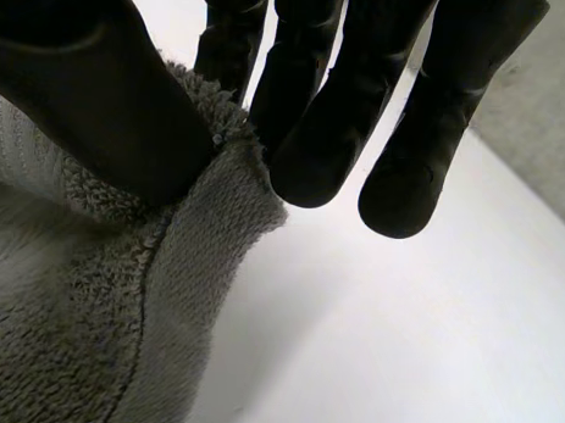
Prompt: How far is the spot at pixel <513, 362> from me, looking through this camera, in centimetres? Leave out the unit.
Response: 31.0

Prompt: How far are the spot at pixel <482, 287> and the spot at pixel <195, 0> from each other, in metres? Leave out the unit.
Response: 0.330

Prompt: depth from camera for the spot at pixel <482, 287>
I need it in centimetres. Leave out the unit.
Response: 35.4

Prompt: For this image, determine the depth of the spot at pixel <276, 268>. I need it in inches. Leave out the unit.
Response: 9.6

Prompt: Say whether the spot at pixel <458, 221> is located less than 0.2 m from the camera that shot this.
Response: no

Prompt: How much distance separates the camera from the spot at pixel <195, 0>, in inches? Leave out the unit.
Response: 16.6

